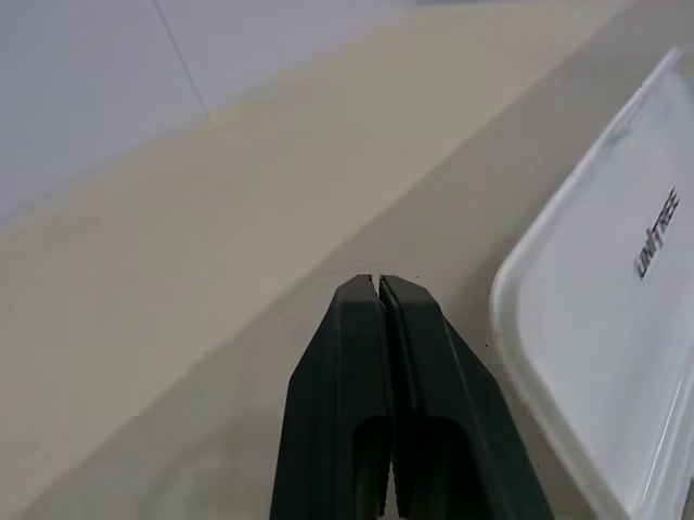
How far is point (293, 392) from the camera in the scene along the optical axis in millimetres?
65

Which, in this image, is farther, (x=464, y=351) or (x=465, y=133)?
(x=465, y=133)

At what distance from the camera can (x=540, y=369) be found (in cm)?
10.0

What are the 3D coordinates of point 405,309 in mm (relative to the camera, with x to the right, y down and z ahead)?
(11, 9, 75)

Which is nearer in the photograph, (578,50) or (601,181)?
(601,181)

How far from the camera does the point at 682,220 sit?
6.91 inches

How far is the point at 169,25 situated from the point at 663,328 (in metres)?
0.487

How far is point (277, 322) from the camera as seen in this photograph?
0.757ft

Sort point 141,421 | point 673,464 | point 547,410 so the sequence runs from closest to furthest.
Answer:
point 547,410 → point 673,464 → point 141,421

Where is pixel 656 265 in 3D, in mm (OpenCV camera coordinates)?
(116, 2, 156)

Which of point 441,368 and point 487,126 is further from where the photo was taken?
point 487,126

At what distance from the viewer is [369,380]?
62mm

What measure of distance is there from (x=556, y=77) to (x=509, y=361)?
0.423 m

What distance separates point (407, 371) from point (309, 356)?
16mm

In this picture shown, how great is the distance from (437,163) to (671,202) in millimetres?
185

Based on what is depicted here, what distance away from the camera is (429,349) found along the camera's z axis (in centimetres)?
6.7

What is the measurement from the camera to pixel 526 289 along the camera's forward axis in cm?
10.5

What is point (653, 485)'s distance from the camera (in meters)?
0.121

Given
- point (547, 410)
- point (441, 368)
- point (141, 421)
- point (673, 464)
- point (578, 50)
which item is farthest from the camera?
point (578, 50)

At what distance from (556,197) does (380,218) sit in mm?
174

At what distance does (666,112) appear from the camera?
0.588 ft

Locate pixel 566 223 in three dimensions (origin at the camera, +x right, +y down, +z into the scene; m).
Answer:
(0.066, -0.011, 0.125)

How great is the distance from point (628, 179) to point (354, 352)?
140mm
